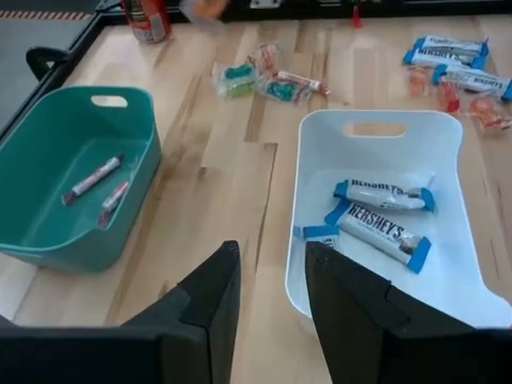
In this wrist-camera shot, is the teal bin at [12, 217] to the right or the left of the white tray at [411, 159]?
left

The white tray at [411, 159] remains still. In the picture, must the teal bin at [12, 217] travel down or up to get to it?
up

